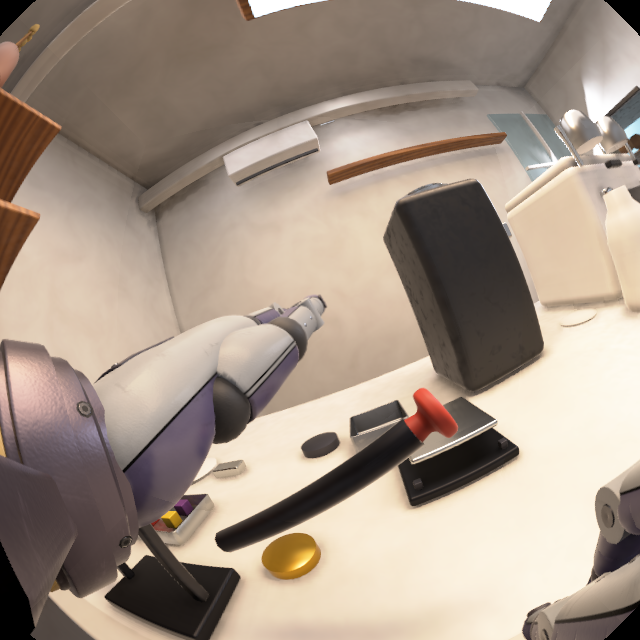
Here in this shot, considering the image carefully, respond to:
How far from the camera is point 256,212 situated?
215.8 centimetres

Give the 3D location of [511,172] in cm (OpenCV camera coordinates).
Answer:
(202.5, -156.0, 187.9)

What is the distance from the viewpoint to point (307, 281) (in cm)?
209.3

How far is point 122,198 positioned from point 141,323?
127.9 cm

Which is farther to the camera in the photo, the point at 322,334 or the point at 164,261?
the point at 164,261

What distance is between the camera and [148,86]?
1.078 metres

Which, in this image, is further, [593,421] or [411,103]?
[411,103]

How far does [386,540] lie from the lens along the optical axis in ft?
0.766

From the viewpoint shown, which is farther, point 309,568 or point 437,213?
point 437,213

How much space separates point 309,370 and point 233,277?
104.2 centimetres

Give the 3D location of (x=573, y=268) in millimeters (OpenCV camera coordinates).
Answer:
(939, -191, 611)

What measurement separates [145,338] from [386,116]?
308.5 cm

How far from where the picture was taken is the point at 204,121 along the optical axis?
1744 mm

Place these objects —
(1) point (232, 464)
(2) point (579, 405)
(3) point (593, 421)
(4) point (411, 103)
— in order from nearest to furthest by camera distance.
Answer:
(3) point (593, 421) → (2) point (579, 405) → (1) point (232, 464) → (4) point (411, 103)

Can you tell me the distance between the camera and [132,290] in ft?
5.618

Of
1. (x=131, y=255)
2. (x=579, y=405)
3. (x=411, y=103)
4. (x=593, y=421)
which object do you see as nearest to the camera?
(x=593, y=421)

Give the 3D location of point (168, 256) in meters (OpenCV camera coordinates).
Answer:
(-1.541, -0.646, 2.259)

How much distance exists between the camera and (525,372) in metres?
0.485

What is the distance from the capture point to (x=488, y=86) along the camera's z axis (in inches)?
74.09

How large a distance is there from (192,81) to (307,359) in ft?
8.395

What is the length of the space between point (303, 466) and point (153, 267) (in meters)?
2.352

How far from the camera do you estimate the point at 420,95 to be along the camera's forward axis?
1745 mm

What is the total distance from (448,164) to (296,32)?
1.829 m
